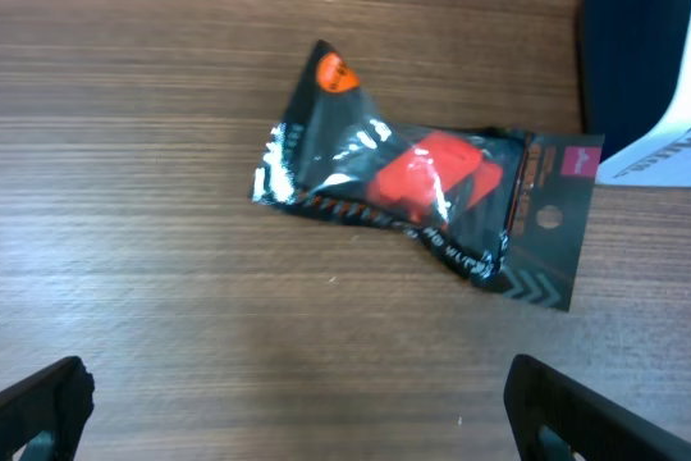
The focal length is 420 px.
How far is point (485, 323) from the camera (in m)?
0.190
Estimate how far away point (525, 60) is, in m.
0.211
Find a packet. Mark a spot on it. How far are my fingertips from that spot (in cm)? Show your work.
Where the fingertips would meet: pixel (294, 378), depth ~ 9.5 cm
Packet: pixel (481, 191), depth ~ 18.6 cm
Forward = object depth - fingertip depth = 18.6 - 9.5 = 9.1 cm
Right of the fingertips ~ 8.3 cm
Down from the fingertips ~ -5.2 cm
Total distance = sqrt(forward**2 + right**2 + down**2) = sqrt(9.1**2 + 8.3**2 + (-5.2)**2) = 13.4 cm
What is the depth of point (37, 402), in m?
0.077
